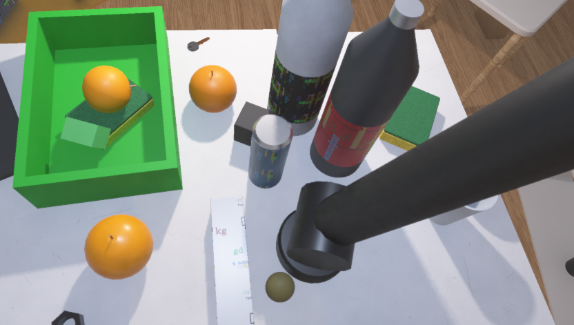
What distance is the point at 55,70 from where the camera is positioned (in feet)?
2.21

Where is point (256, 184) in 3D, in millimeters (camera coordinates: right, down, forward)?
(-47, 34, 619)

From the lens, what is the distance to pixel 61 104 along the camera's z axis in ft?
2.12

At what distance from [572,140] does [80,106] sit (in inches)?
24.41

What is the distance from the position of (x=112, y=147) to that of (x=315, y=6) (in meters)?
0.38

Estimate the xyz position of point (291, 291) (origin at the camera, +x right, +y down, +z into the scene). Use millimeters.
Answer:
(6, 170, 532)

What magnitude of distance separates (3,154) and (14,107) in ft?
0.28

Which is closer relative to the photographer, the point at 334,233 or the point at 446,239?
the point at 334,233

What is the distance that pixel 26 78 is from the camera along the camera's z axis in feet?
1.89

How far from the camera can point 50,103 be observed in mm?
634

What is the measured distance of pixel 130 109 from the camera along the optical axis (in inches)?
24.70

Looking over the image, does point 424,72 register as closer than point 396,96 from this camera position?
No

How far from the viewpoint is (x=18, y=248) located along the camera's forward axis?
0.55 metres

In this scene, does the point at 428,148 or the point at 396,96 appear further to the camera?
the point at 396,96

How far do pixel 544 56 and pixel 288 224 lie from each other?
5.887 feet

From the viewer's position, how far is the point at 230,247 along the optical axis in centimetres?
54.1

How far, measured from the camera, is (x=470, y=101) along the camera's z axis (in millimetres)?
1647
